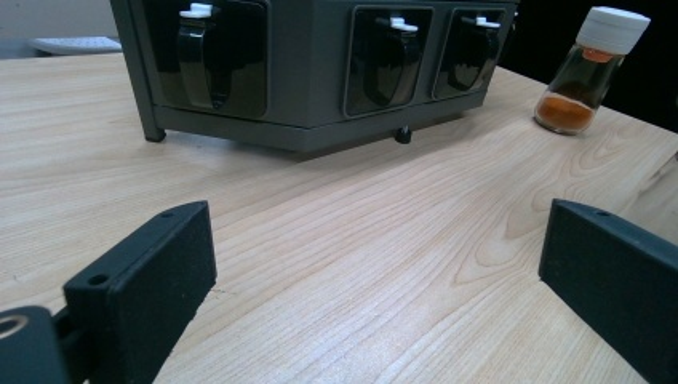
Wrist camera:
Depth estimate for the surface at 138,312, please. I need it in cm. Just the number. 6.2
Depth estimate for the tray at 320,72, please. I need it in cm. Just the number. 23.1
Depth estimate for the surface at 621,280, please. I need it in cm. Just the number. 7.7
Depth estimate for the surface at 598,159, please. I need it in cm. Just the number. 36.8
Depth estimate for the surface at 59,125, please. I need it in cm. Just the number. 27.8
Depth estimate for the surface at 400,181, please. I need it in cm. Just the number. 28.4
